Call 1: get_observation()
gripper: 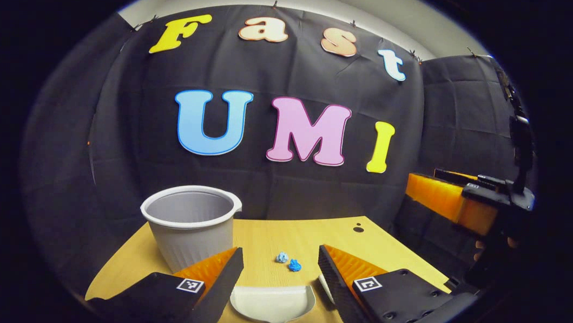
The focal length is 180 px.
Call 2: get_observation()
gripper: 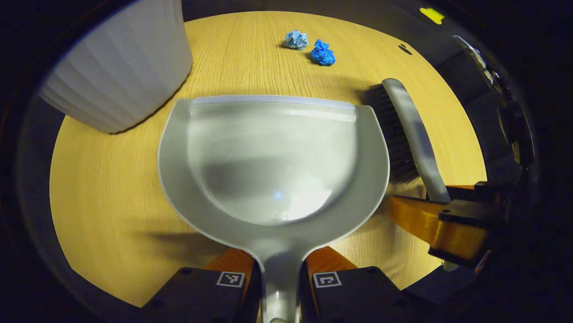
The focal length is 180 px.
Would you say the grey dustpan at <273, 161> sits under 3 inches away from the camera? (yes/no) No
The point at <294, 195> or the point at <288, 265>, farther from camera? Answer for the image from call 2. Between the point at <288, 265> and the point at <294, 195>, the one that lies farther from the camera is the point at <294, 195>.
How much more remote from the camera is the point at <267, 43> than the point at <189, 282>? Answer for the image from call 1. Taking the point at <189, 282> as the reference, the point at <267, 43> is farther away by 16 inches.
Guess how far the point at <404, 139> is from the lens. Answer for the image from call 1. From where the picture was taken, the point at <404, 139> is about 25 inches away.
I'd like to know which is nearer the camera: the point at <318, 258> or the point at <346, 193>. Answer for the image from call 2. Weighing the point at <318, 258> against the point at <346, 193> for camera distance, the nearer is the point at <318, 258>.
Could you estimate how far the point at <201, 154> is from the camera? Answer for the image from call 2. Measured from the camera, the point at <201, 154> is 6 inches away.
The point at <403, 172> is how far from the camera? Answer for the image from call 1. The distance between the lens and the point at <403, 172> is 26 inches.
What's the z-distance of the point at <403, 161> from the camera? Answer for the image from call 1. The camera sees the point at <403, 161> at a depth of 26 inches.
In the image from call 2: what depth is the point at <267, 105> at The camera is separated from the point at <267, 105> by 6 inches.
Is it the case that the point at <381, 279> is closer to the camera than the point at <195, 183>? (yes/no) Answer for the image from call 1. Yes
